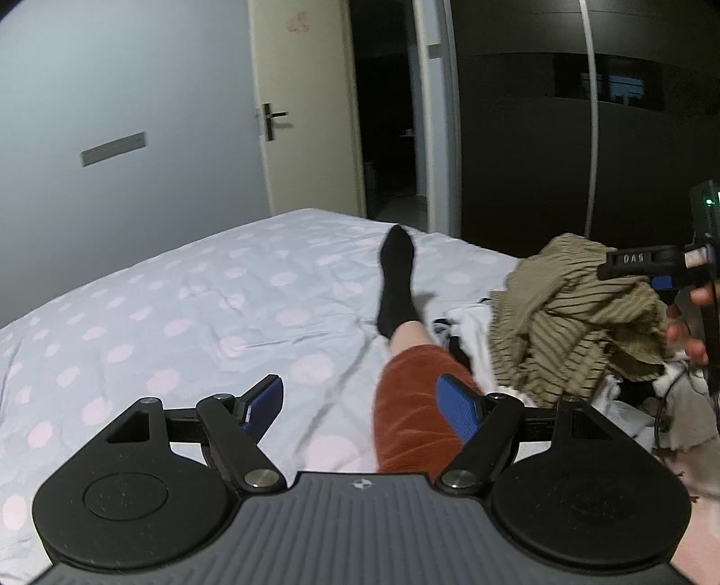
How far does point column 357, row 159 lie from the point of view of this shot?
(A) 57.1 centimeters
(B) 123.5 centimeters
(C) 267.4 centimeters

C

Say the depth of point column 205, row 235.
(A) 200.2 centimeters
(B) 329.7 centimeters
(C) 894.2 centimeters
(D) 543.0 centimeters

A

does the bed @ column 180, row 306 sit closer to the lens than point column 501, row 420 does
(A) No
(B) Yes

A

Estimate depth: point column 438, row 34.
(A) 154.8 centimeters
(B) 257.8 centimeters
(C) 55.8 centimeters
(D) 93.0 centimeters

A

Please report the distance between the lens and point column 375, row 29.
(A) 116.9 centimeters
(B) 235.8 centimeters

B

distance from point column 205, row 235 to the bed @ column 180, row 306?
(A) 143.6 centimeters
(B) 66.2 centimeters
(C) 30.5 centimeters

A

